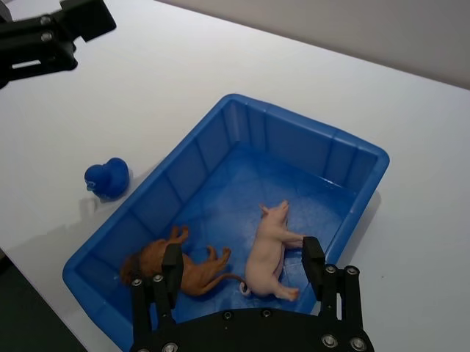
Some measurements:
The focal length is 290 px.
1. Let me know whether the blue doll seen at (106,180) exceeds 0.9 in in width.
yes
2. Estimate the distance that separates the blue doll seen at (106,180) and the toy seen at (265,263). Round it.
8 in
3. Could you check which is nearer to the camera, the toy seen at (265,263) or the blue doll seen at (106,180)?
the toy
